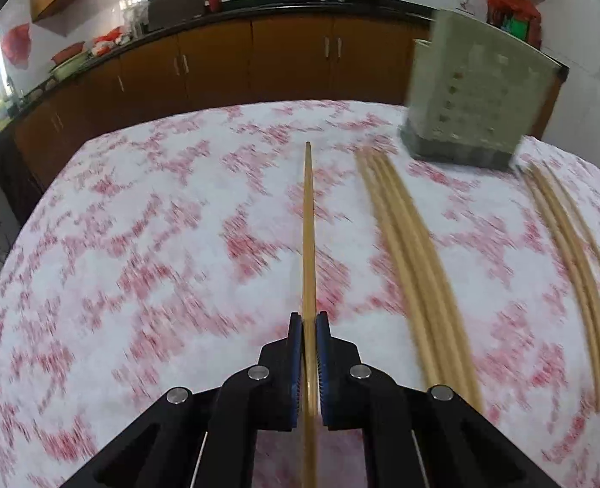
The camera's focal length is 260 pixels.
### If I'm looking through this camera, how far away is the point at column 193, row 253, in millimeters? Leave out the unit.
160

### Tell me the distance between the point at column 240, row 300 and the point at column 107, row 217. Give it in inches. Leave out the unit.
6.1

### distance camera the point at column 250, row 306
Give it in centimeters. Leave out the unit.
13.7

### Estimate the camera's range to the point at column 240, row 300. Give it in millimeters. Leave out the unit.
140

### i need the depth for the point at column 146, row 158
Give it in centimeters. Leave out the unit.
24.2

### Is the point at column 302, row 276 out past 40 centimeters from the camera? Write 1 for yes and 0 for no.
0

